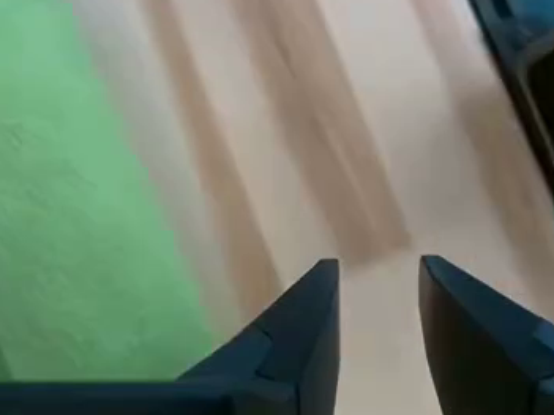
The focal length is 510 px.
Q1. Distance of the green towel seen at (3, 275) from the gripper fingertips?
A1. 9.6 centimeters

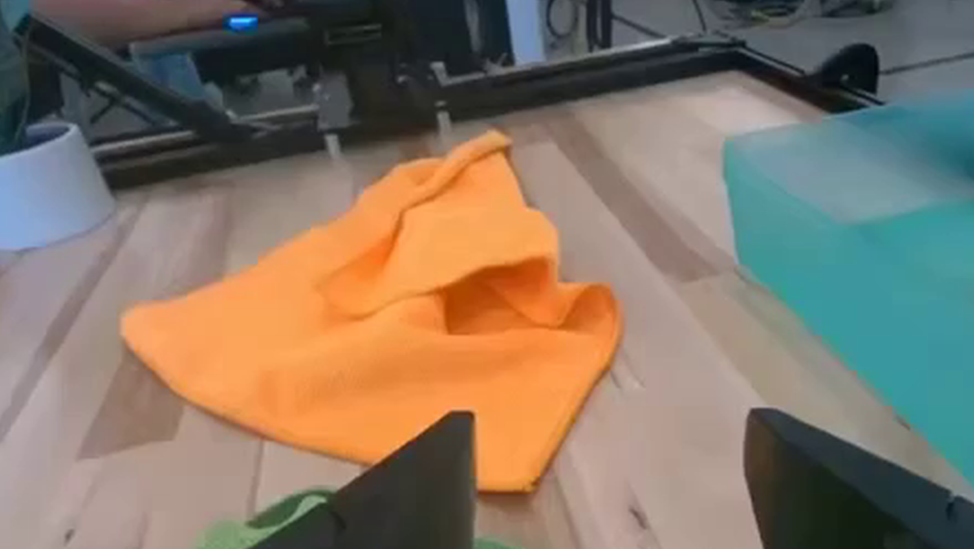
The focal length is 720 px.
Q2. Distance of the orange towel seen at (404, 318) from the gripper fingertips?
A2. 26.5 centimeters

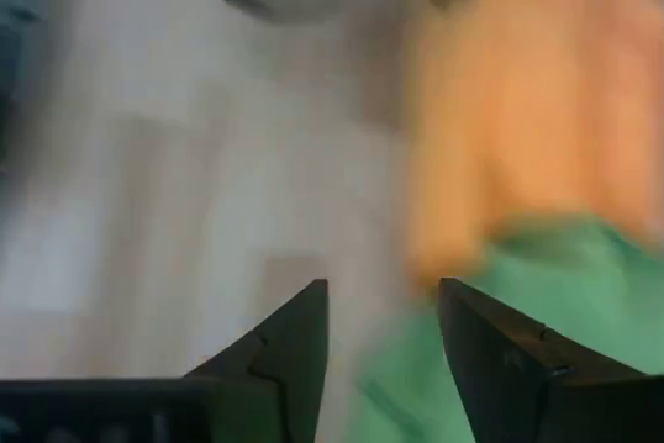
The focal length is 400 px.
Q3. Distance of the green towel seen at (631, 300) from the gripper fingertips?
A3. 16.9 centimeters

